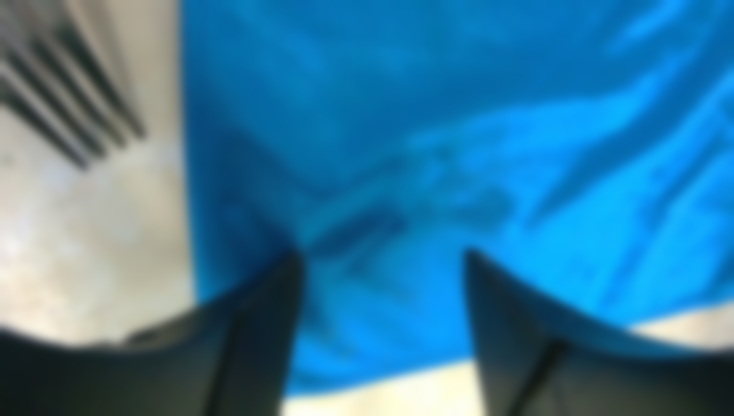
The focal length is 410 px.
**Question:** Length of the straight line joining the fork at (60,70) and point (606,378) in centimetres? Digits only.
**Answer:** 13.8

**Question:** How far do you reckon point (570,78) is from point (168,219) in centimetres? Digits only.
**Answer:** 17.3

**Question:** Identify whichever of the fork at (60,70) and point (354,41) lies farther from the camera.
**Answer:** point (354,41)

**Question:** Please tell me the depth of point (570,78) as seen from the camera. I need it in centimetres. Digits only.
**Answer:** 17.9

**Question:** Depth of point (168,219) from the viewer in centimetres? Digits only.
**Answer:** 13.2

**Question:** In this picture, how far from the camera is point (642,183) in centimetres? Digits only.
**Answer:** 21.9

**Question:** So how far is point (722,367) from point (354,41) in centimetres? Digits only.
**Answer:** 12.9

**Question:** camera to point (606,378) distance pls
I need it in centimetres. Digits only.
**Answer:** 5.2

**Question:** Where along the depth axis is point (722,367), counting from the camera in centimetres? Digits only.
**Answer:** 3.8

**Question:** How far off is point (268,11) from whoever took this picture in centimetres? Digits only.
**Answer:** 12.6

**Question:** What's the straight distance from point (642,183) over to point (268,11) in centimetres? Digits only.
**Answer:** 21.1

